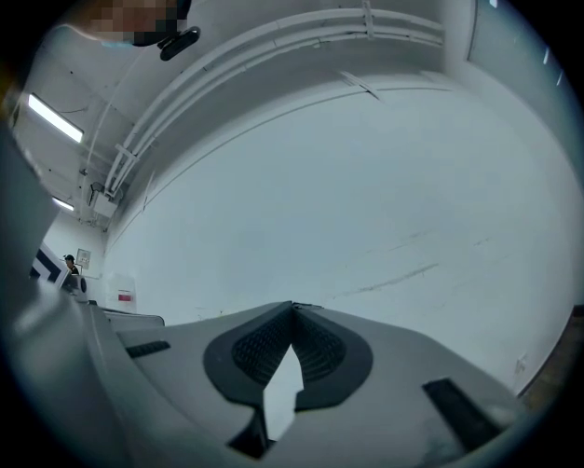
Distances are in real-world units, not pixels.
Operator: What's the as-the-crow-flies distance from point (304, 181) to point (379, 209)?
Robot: about 33.3 cm
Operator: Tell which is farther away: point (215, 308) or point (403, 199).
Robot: point (215, 308)
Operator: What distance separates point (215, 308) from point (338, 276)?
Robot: about 54.7 cm
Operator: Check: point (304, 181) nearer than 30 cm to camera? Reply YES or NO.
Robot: NO
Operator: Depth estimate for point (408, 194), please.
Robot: about 43.8 cm
